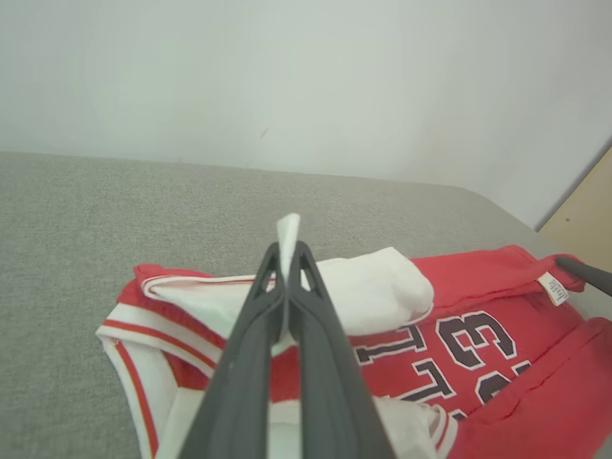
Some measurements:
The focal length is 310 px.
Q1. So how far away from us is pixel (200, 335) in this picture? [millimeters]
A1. 163

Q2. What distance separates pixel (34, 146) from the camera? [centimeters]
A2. 39.0

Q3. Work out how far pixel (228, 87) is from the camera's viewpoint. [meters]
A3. 0.472

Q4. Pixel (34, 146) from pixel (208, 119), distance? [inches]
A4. 9.6

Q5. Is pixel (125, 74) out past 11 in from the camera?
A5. yes

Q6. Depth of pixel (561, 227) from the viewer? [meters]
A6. 1.306

